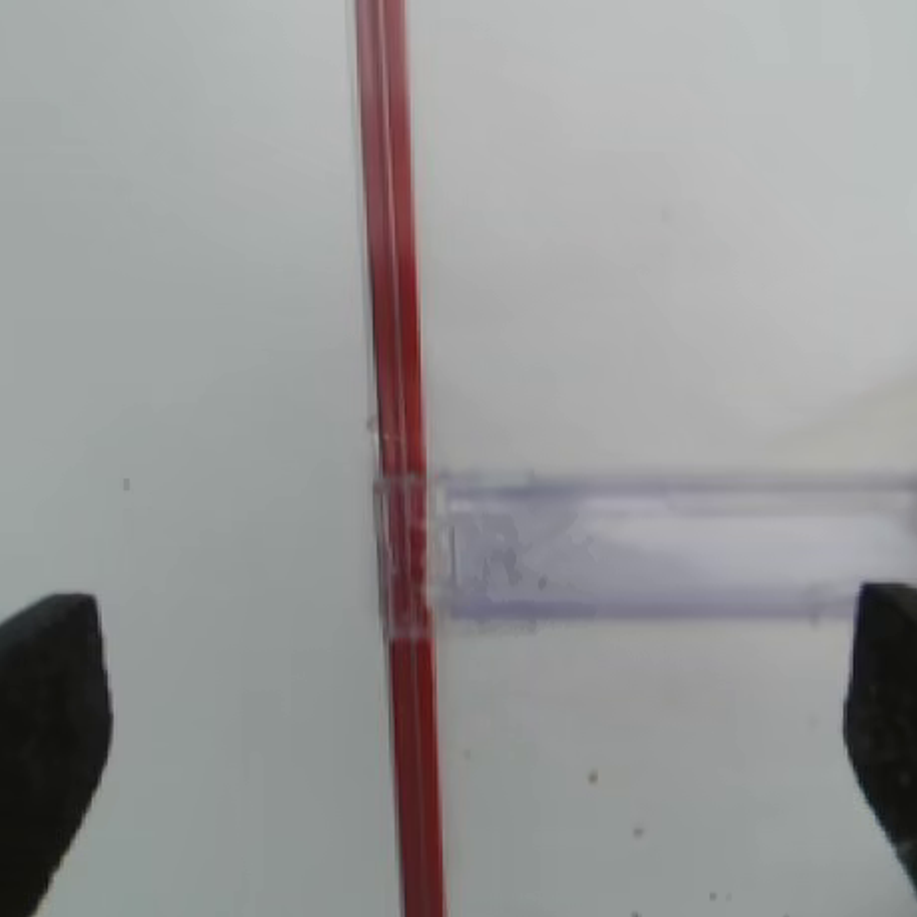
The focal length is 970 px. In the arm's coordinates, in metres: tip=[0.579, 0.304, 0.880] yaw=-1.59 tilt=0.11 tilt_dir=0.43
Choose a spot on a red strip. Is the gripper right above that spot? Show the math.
Red strip: pixel (423, 746)
Spot straight below the gripper: (495, 428)
Error right in the picture ≈ -0.018 m
Error up in the picture ≈ -0.085 m
Picture right, in the arm's axes = (cos(yaw), sin(yaw)) = (cos(-1.59), sin(-1.59)) = (-0.019, -1.000)
Picture up, in the arm's axes = (-sin(yaw), cos(yaw)) = (1.000, -0.019)
Move = error right × picture right + error up × picture up = -0.018 × (-0.019, -1.000) + (-0.085) × (1.000, -0.019) = (-0.085, 0.020) m
Target = tip + move = (0.579, 0.304) + (-0.085, 0.020) = (0.494, 0.324) m
Distance to move = √((-0.085)² + 0.020²) = 0.087 m
Lined up (within 0.02 m)? 0.087 ≥ 0.02, so no
